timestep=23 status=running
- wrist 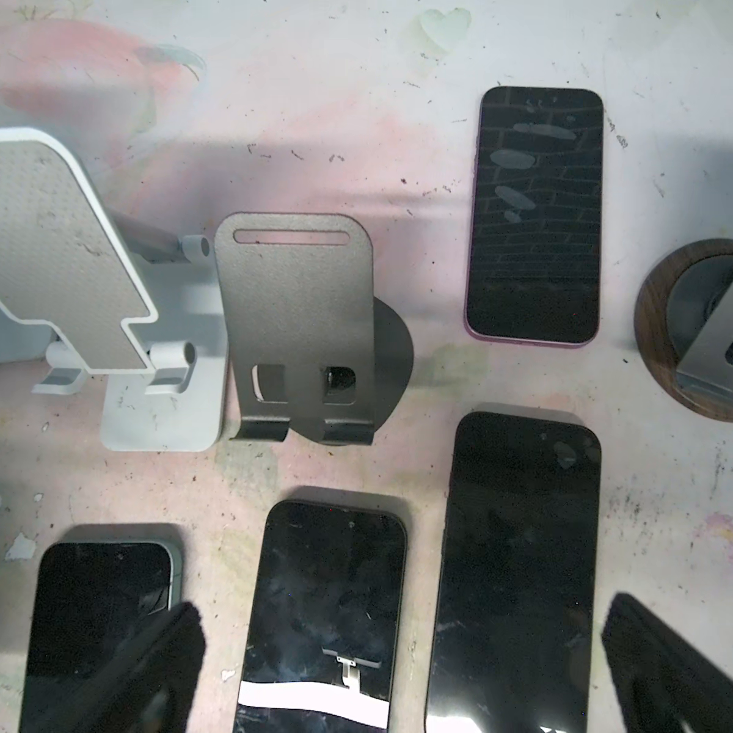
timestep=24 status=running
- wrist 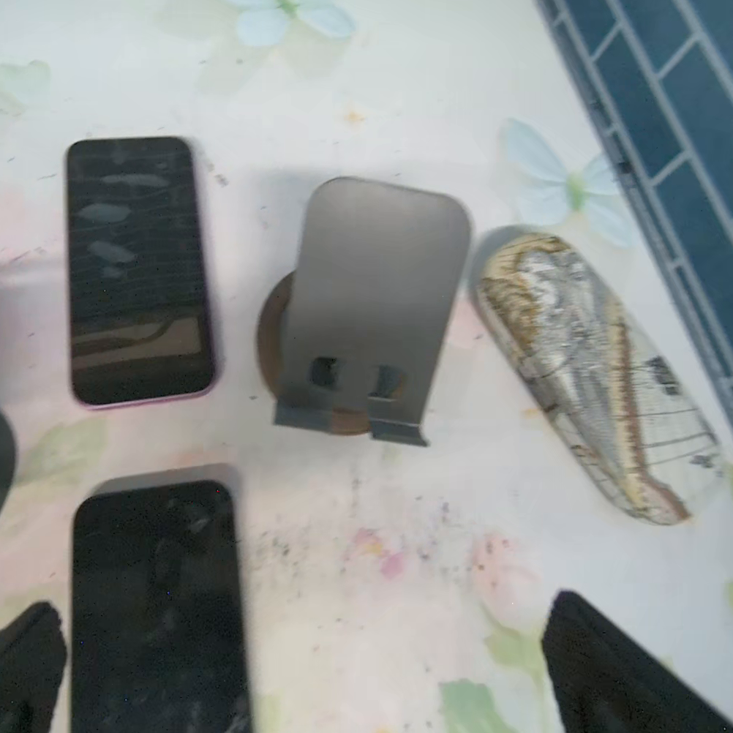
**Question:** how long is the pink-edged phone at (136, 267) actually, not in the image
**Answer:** About 5.8in, I think.

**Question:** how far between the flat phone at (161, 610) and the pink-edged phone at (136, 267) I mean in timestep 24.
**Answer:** Looks like 6.1in.

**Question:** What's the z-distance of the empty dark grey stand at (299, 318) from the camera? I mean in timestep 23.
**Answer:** It's 6.3in away.

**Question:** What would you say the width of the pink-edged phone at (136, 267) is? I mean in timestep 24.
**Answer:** Around 2.8in, I'd say.

